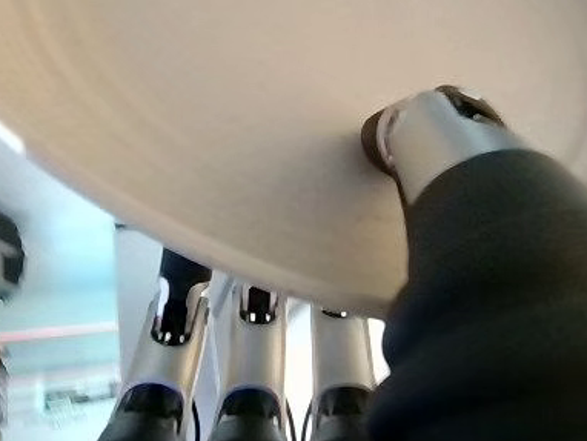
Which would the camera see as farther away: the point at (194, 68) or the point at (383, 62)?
The point at (383, 62)
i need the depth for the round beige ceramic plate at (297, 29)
14.0 cm
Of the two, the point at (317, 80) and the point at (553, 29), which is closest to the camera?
The point at (317, 80)
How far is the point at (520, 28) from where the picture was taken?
15.7 cm
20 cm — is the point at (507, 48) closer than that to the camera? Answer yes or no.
Yes
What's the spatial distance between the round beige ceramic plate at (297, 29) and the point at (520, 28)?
7.8 cm
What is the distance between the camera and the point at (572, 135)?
14.1 cm
